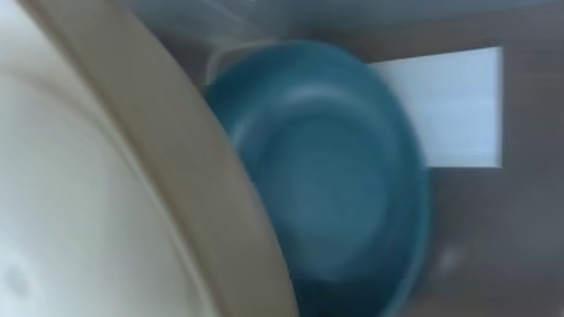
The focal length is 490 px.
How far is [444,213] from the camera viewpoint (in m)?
0.306

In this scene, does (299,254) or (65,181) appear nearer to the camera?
(65,181)

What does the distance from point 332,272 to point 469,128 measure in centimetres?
13.0

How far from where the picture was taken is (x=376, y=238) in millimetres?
320

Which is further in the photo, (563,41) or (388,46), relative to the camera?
(388,46)

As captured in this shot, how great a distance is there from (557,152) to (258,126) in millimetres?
198

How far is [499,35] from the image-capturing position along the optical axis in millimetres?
291

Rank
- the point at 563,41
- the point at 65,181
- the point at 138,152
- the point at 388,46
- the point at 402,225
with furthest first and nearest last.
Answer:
the point at 388,46 → the point at 402,225 → the point at 563,41 → the point at 65,181 → the point at 138,152

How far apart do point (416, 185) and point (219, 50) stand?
0.652ft

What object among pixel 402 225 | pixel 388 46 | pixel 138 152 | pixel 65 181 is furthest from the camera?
pixel 388 46

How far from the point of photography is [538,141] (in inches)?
10.89

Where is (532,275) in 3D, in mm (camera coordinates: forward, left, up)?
(276, -142, -66)

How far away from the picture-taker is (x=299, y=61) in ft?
1.074

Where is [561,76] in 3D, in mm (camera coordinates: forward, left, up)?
(271, -155, 45)

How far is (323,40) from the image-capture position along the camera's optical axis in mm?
366

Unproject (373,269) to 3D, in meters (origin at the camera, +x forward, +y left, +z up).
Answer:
(0.316, -0.059, -0.071)

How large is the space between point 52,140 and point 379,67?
0.256 metres

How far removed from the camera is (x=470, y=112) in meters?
0.300

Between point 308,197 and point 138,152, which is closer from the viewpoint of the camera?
point 138,152

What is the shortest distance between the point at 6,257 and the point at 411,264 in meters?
0.225

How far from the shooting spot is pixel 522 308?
0.278 metres

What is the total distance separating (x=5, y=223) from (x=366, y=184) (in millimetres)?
234

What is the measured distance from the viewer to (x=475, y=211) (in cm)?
29.5
